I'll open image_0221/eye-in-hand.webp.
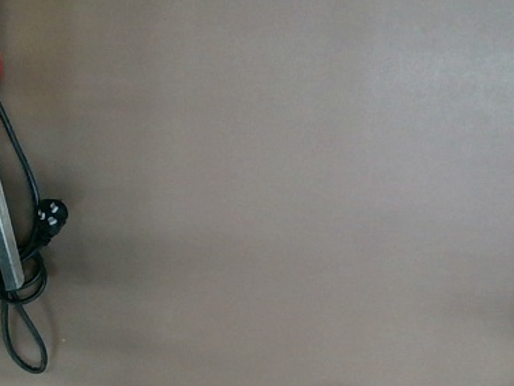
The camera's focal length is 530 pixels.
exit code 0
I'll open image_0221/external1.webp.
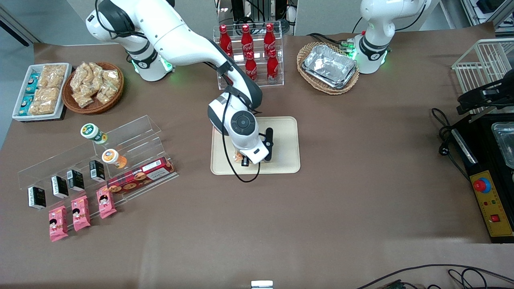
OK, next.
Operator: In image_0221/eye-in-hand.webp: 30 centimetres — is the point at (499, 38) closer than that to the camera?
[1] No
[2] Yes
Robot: 1
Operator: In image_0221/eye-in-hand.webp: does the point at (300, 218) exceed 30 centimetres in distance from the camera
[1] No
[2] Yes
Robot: 2
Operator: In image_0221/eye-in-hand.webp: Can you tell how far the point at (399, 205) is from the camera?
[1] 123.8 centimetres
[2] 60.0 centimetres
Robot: 2
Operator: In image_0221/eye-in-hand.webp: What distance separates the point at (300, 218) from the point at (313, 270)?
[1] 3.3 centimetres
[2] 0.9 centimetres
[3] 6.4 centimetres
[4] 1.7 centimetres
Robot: 3
